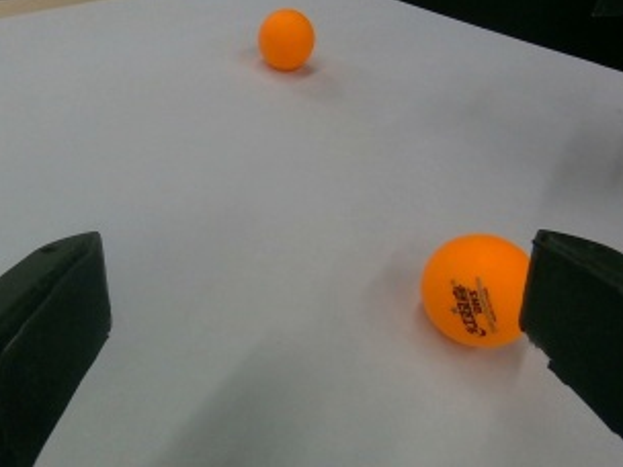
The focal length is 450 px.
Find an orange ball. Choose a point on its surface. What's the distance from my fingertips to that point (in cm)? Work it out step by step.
Where the fingertips would meet: at (306, 250), depth ≈ 11.4 cm
Orange ball: at (287, 37), depth ≈ 30.0 cm
Forward = object depth - fingertip depth = 30.0 - 11.4 = 18.6 cm
Right of the fingertips ≈ 0.3 cm
Down from the fingertips ≈ -13.2 cm
Distance = sqrt(forward^2 + right^2 + down^2) = sqrt(18.6^2 + 0.3^2 + (-13.2)^2) = 22.8 cm
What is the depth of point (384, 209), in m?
0.221
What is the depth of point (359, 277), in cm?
18.8
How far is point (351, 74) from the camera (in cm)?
33.0
